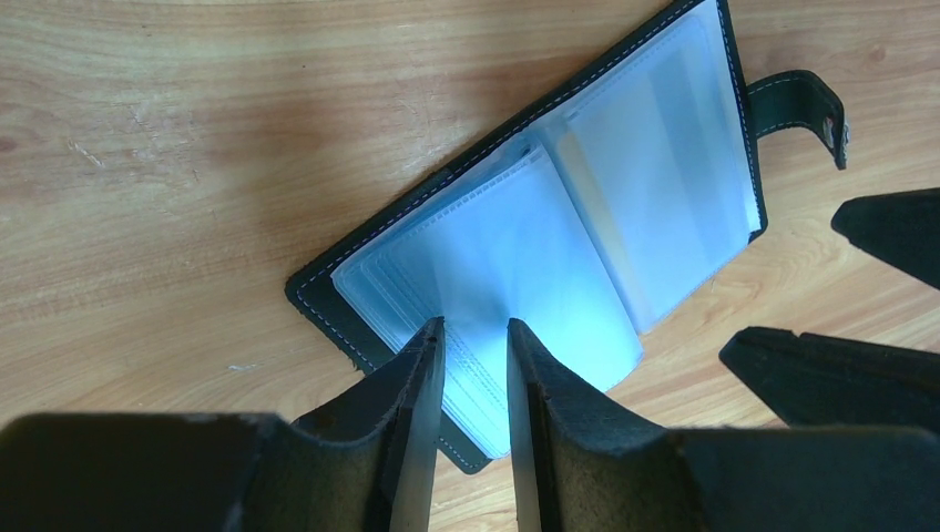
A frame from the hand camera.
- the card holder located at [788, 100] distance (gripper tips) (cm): 13.2
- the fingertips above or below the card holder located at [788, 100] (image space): below
